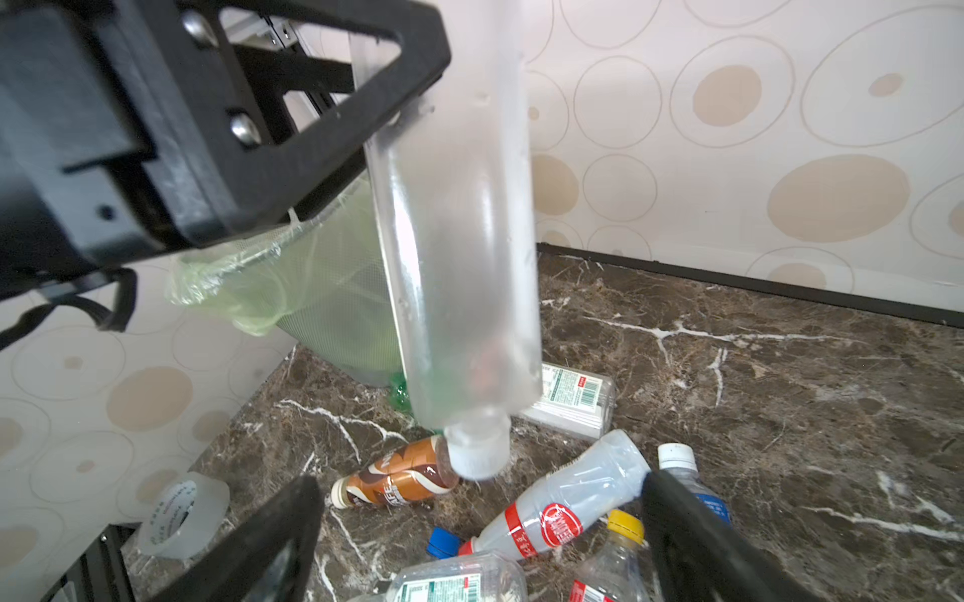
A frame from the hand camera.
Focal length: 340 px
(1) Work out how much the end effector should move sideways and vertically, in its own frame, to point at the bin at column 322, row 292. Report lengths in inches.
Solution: Move 6.8 inches left and 2.7 inches down.
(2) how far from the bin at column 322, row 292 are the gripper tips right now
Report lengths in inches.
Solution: About 12.8 inches from the bin at column 322, row 292.
